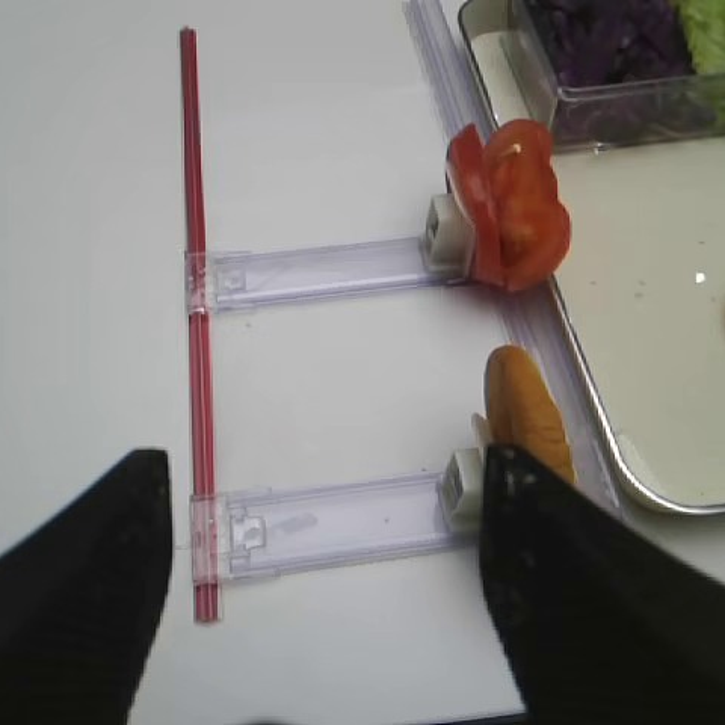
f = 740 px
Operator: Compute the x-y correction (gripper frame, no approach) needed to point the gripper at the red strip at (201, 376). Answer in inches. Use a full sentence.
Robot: Aligning the claw with the red strip at (201, 376) in gripper coordinates takes 2.4 in left and 3.6 in down.
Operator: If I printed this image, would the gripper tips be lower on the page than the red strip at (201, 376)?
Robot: Yes.
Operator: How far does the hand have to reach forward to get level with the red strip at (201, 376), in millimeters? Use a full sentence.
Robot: In the gripper's forward direction, the gap from the tips to the red strip at (201, 376) measures 239 mm.
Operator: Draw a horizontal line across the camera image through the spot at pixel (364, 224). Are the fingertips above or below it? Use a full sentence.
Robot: The fingertips appear below the spot at pixel (364, 224) in the camera image.
